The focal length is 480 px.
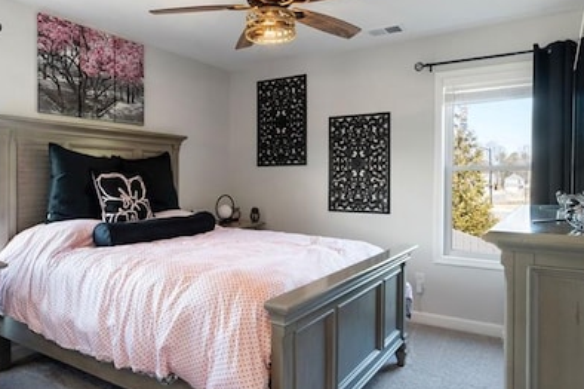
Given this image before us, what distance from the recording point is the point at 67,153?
10.6 feet

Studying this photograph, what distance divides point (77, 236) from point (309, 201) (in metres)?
2.33

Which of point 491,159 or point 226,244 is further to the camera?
point 491,159

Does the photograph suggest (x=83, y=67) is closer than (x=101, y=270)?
No

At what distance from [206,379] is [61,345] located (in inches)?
41.6

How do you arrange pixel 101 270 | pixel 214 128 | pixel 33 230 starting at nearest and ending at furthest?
pixel 101 270, pixel 33 230, pixel 214 128

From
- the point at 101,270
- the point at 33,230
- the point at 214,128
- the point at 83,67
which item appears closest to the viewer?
the point at 101,270

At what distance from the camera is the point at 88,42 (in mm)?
3613

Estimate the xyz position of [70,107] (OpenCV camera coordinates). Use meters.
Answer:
(-1.67, -0.65, 3.51)

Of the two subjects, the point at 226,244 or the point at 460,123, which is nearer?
the point at 226,244

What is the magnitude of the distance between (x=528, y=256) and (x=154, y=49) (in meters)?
3.74

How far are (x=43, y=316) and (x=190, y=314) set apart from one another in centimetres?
109

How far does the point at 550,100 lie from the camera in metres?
3.34

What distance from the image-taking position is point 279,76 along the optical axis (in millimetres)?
4733

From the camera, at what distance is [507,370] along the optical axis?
1.43 m

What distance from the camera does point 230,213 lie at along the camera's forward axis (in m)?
4.67

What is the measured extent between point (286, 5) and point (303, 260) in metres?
1.33

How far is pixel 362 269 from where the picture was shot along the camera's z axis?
8.15ft

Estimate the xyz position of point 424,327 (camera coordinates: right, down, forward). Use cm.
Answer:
(108, 108, 398)

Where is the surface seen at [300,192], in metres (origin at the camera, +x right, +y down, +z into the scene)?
(0.07, -0.03, 4.66)

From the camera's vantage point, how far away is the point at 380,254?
2872 millimetres

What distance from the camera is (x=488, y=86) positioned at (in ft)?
12.4

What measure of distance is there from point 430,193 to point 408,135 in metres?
0.52
